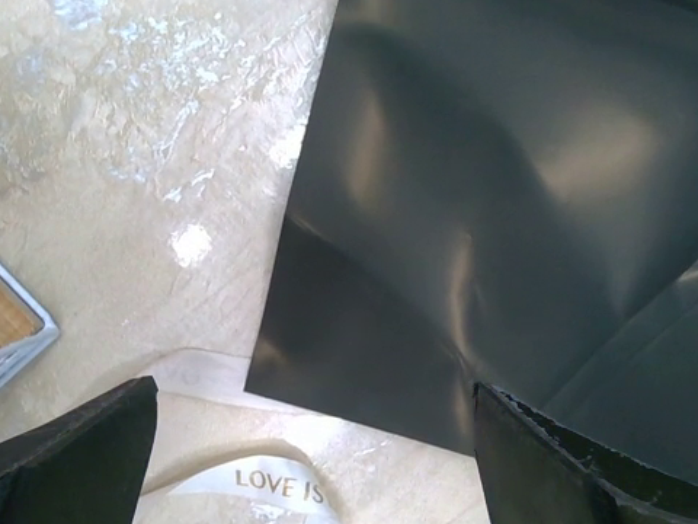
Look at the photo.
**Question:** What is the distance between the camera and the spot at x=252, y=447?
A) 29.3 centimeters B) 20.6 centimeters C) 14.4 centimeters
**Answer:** A

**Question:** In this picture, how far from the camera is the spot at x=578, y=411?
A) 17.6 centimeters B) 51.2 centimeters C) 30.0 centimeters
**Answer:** C

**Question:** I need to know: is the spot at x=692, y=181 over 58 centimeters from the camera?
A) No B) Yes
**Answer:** A

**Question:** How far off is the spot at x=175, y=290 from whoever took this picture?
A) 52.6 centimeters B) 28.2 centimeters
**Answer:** B

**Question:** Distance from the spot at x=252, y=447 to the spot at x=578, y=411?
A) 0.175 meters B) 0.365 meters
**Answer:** A

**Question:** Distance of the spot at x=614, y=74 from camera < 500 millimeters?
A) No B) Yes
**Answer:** B

